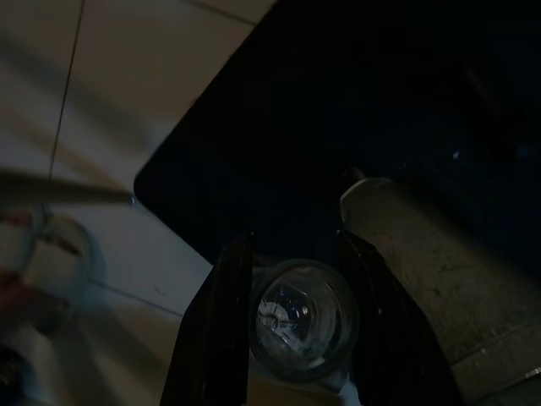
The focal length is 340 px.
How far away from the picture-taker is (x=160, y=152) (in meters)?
0.594

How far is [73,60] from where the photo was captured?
562mm

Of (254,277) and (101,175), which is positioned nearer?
(254,277)

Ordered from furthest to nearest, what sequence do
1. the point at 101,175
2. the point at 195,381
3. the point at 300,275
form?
the point at 101,175, the point at 300,275, the point at 195,381

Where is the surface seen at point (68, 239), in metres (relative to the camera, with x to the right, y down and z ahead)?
(-0.376, 0.060, 0.617)

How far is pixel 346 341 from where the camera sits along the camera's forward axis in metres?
0.082

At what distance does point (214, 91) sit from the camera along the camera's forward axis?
56.7 centimetres

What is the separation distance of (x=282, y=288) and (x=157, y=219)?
0.580m

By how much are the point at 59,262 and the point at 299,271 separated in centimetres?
67.8

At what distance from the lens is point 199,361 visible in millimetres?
67

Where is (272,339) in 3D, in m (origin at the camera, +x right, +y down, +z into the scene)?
(0.000, 0.034, 0.087)

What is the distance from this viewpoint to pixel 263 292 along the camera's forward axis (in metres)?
0.089

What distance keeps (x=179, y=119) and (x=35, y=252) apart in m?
0.362

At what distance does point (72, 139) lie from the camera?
23.29 inches

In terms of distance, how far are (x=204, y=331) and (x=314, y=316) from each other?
0.099 feet

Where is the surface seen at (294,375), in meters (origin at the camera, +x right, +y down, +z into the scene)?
(0.005, 0.042, 0.085)

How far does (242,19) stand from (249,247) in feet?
1.750

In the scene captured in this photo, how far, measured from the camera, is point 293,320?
3.50 inches

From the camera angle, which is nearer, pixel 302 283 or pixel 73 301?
pixel 302 283

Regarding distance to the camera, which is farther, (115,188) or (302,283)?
(115,188)

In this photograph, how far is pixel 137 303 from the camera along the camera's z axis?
66.9 centimetres

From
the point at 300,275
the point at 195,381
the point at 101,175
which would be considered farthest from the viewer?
the point at 101,175

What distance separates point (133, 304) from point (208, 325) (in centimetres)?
67.4
